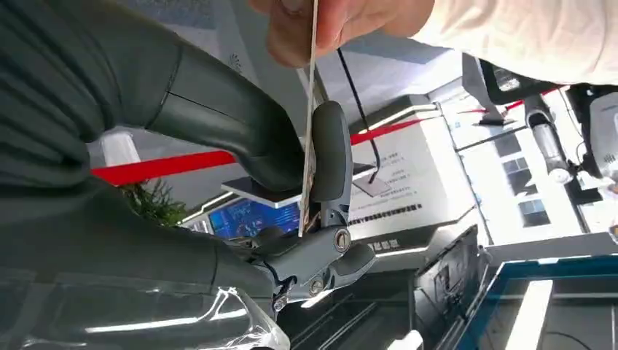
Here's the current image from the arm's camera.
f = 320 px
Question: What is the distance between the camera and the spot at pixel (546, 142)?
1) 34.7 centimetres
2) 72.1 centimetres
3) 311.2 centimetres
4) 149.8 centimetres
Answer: 4

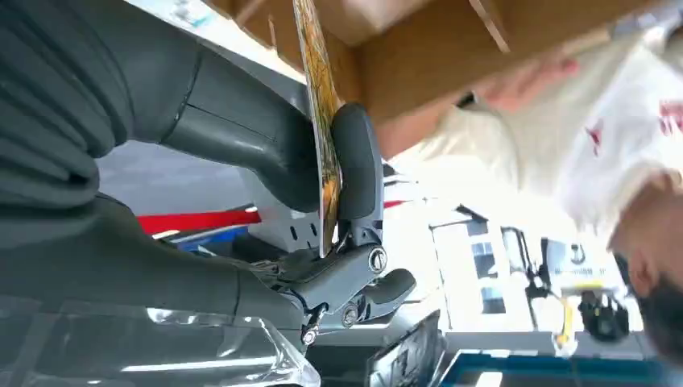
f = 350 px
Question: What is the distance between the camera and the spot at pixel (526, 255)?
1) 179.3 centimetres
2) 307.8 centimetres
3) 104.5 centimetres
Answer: 1

